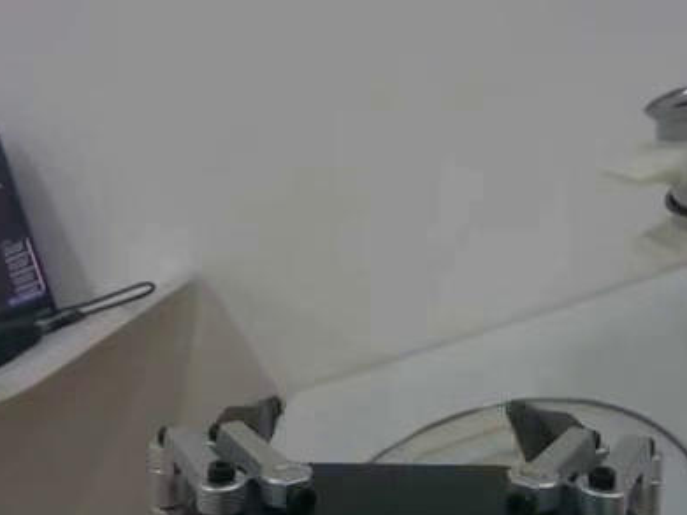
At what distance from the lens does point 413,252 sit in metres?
0.71

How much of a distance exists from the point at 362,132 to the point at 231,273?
0.810ft

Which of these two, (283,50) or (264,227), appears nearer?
(283,50)

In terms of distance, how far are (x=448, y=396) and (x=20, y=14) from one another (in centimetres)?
68.4

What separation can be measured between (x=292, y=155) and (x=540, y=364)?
375 mm

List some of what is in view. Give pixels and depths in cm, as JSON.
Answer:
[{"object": "cover", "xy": [686, 468], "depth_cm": 36.9}]

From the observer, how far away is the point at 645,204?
657 millimetres

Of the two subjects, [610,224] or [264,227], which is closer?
[610,224]

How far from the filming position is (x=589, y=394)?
496 mm

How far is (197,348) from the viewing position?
2.580ft

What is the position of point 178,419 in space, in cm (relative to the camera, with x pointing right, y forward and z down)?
(-23.0, 81.5, 22.6)

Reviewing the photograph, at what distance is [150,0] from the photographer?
69.9 centimetres

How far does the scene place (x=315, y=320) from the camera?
75.2cm

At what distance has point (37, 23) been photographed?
727mm

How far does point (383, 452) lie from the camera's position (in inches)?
21.37

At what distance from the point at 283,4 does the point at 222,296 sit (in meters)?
0.36

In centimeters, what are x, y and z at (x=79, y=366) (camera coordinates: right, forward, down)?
(-36.4, 81.5, 15.1)

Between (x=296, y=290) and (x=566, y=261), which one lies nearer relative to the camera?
(x=566, y=261)
